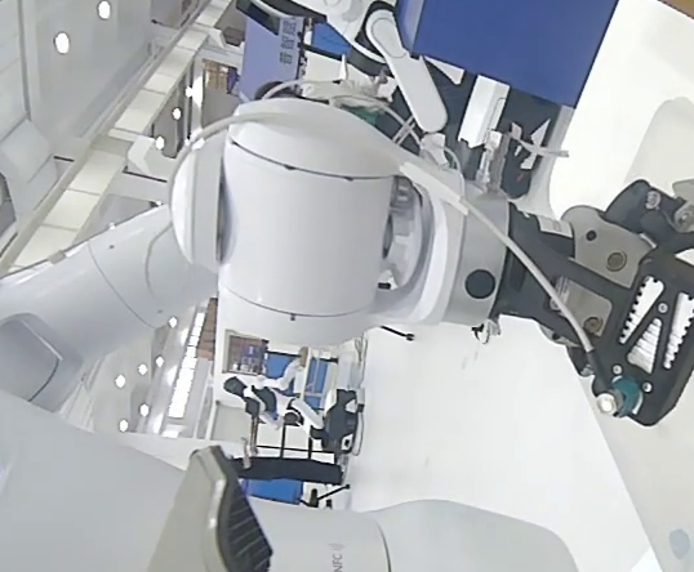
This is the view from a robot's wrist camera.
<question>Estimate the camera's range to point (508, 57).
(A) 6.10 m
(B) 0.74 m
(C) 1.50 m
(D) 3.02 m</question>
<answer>(C) 1.50 m</answer>
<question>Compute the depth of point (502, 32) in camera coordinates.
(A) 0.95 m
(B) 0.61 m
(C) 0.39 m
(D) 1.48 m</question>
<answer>(D) 1.48 m</answer>
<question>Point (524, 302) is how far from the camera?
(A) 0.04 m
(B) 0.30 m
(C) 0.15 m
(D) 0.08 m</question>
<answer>(B) 0.30 m</answer>
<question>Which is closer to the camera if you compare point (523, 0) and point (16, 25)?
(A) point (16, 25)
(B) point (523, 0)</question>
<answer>(B) point (523, 0)</answer>
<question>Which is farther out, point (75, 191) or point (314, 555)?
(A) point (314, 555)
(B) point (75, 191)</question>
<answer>(B) point (75, 191)</answer>
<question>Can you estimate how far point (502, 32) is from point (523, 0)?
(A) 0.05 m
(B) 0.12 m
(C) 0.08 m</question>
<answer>(C) 0.08 m</answer>
